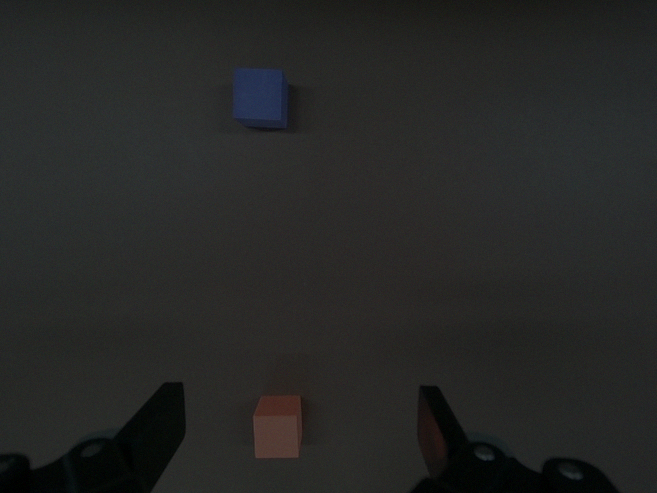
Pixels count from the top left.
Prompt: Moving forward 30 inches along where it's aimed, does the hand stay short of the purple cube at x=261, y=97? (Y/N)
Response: N

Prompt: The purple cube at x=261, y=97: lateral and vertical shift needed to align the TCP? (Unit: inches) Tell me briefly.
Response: Translate 2.8 inches left and 8.0 inches up.

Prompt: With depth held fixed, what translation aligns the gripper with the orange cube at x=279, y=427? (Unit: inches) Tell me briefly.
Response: Jog 2.3 inches left and 8.9 inches down.

